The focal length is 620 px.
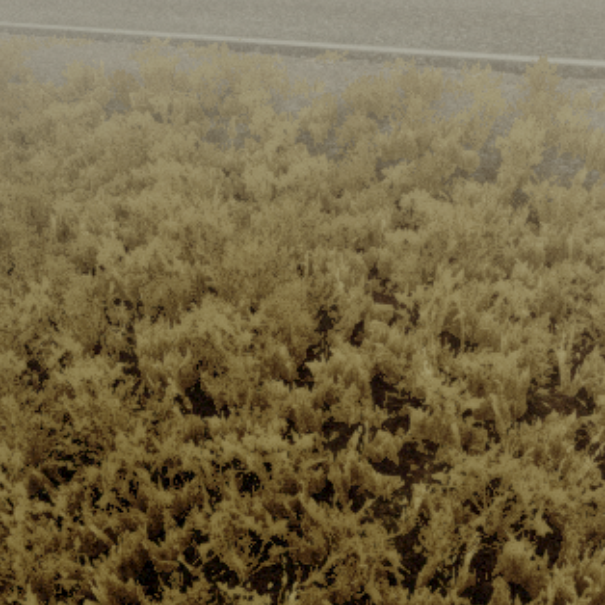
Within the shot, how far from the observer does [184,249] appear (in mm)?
6341

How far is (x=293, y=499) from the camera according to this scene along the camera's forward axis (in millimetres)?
4000

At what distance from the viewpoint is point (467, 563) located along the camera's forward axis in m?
3.42

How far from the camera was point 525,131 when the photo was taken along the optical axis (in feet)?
23.2

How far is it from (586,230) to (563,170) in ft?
5.32

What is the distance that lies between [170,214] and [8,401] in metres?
2.80

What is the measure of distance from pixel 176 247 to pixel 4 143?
427 centimetres

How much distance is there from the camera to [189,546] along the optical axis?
389cm

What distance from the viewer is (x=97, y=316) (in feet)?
18.5

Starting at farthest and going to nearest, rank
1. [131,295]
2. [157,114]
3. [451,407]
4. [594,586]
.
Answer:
1. [157,114]
2. [131,295]
3. [451,407]
4. [594,586]

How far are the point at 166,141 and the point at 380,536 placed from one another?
6.04 metres

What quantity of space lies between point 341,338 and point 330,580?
80.4 inches

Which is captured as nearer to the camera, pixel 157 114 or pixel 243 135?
pixel 243 135

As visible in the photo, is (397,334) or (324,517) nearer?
(324,517)

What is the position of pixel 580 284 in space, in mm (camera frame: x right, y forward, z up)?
(2474, 5811, 110)

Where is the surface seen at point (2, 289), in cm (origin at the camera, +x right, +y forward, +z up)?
(-300, 605, 10)

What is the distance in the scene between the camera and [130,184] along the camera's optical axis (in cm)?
818

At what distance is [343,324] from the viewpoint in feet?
18.0

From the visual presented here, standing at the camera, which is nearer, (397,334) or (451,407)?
(451,407)

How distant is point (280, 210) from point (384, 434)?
2855 millimetres

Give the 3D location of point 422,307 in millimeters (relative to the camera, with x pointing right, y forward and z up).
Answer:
(983, 5257, -81)

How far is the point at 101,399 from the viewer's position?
4068 mm

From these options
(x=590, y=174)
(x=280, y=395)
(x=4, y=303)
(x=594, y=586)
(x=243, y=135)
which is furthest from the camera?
(x=243, y=135)
